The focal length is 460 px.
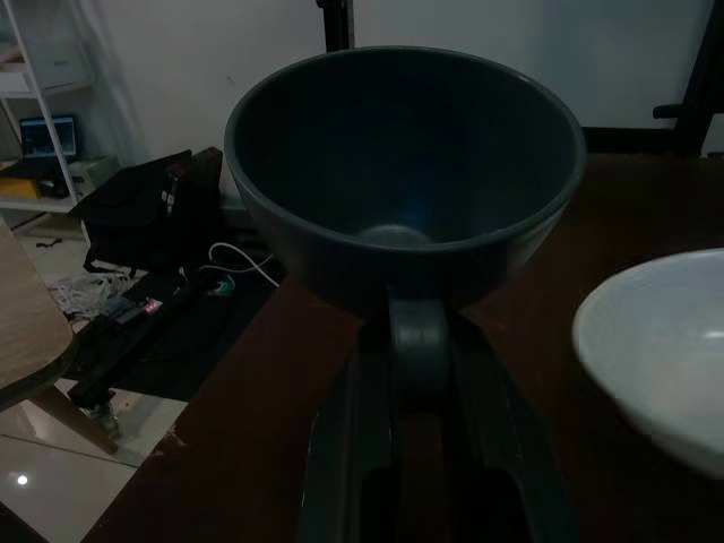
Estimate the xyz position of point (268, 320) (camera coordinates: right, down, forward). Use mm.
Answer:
(-60, 36, 309)

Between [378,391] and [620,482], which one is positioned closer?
[378,391]

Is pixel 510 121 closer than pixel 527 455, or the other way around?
pixel 527 455

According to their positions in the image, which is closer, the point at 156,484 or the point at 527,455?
the point at 527,455

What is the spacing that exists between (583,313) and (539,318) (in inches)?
2.23

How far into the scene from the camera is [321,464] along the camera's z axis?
6.8cm

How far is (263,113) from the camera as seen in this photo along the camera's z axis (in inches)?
5.04

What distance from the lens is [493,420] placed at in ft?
0.23

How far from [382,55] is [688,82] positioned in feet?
4.50

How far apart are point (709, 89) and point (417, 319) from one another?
1283mm

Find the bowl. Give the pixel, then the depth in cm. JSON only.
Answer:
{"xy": [408, 170], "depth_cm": 16.8}

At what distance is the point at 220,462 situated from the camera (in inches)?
8.54

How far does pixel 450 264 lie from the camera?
8.8 cm

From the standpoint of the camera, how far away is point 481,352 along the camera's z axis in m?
0.09

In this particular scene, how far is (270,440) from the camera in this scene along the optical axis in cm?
22.6

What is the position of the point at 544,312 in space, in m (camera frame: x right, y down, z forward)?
(0.122, 0.030, 0.302)

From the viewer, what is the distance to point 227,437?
230 mm

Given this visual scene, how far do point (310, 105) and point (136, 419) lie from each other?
114.9 centimetres
